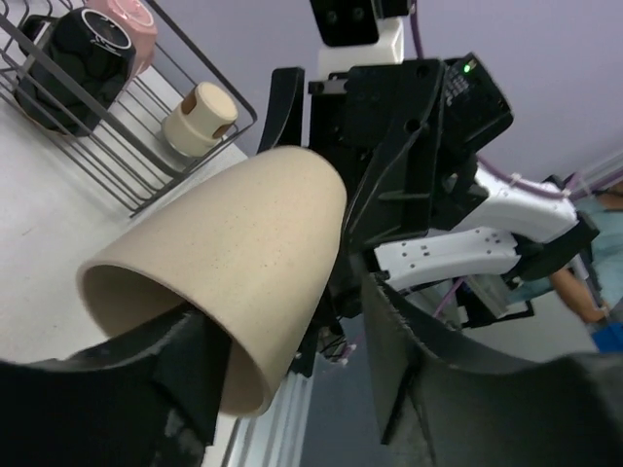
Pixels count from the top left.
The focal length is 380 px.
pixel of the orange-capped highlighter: not in view
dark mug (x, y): [78, 58]
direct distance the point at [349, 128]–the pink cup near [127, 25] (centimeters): 32
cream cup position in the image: [200, 117]
